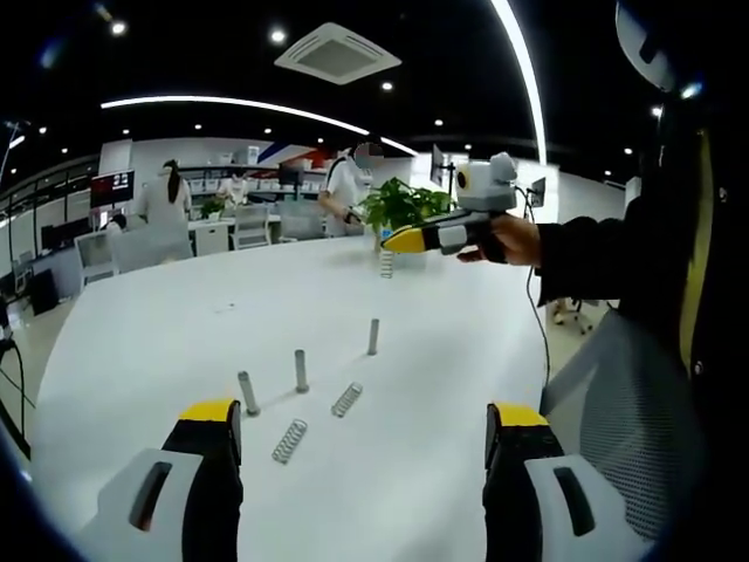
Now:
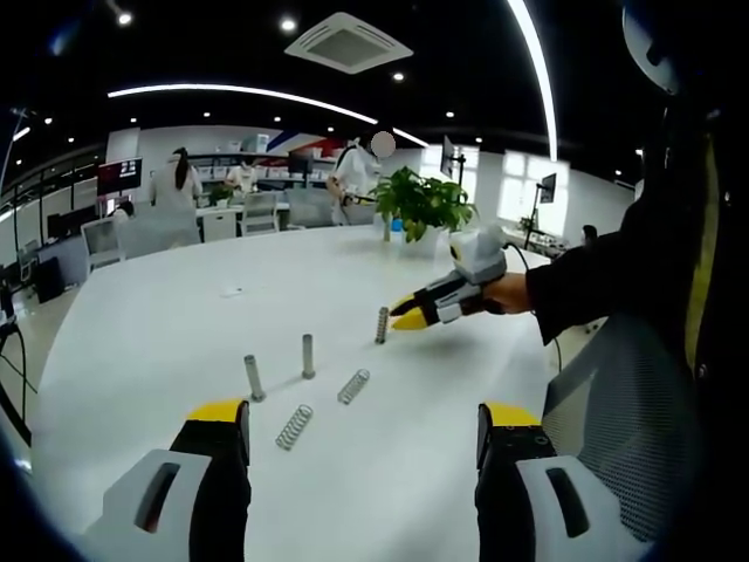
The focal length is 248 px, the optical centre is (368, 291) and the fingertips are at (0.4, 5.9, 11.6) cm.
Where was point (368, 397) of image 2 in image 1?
[362, 410]
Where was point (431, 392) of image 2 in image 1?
[426, 404]
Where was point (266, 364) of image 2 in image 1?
[259, 380]
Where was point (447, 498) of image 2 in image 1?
[451, 503]
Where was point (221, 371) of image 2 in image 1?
[216, 383]
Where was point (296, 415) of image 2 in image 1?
[291, 429]
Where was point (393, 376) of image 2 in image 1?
[387, 388]
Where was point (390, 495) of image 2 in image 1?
[387, 505]
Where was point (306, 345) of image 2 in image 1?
[298, 360]
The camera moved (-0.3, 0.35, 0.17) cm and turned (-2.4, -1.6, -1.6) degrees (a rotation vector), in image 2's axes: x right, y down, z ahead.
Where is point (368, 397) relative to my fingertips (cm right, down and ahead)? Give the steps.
Match in image 1: (362, 410)
Lens distortion: small
With the camera's turn undone = (362, 410) rotated by (2.4, 1.6, 1.6) degrees = (366, 397)
Disparity in x = 366 − 368 = -2 px, too small to triangulate
Depth by eye ≈ 26.7 cm
Right of the camera ≈ 0.0 cm
Down from the camera ≈ 12.2 cm
Offset = (right, down, depth) − fingertips = (0.0, 12.2, 26.7) − (0.4, 5.9, 11.6) = (-0.4, 6.3, 15.1) cm
Between the fingers? no
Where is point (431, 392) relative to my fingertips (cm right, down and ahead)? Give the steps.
Match in image 1: (426, 404)
Lens distortion: small
With the camera's turn undone = (426, 404) rotated by (2.4, 1.6, 1.6) degrees = (429, 394)
Disparity in x = 429 − 431 = -2 px, too small to triangulate
Depth by eye ≈ 28.0 cm
Right of the camera ≈ 7.7 cm
Down from the camera ≈ 12.5 cm
Offset = (right, down, depth) − fingertips = (7.7, 12.5, 28.0) − (0.4, 5.9, 11.6) = (7.3, 6.6, 16.4) cm
Between the fingers? no
